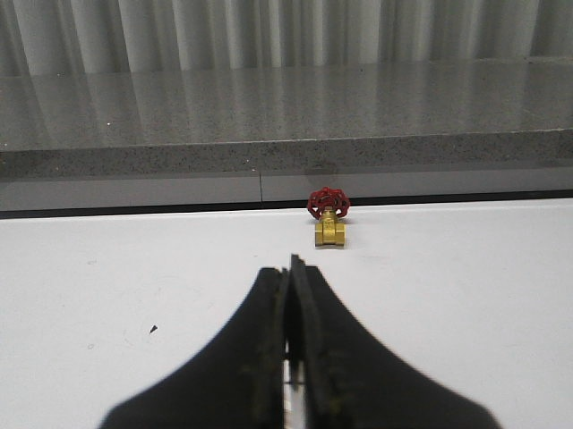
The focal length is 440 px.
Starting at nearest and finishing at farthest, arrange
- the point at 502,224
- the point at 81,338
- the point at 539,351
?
1. the point at 539,351
2. the point at 81,338
3. the point at 502,224

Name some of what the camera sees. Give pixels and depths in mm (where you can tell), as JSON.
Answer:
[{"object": "grey ledge", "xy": [268, 115]}, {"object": "brass valve", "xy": [329, 218], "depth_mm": 516}]

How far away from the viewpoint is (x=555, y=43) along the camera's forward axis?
1.06 m

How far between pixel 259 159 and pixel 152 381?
12.12 inches

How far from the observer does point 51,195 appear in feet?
2.00

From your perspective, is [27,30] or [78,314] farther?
[27,30]

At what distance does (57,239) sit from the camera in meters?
0.56

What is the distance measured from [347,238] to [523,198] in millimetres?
256

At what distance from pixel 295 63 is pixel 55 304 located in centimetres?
81.5

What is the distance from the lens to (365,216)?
0.57m

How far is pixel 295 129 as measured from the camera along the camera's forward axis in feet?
1.95

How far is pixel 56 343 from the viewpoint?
0.39 meters

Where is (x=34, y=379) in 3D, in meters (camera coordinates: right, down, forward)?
(-0.200, 0.146, 0.350)

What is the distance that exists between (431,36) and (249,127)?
64.4cm

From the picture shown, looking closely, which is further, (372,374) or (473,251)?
(473,251)

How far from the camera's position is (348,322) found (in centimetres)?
8.9

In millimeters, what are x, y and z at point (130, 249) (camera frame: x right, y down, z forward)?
(-187, 66, 524)

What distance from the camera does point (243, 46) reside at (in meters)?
1.08
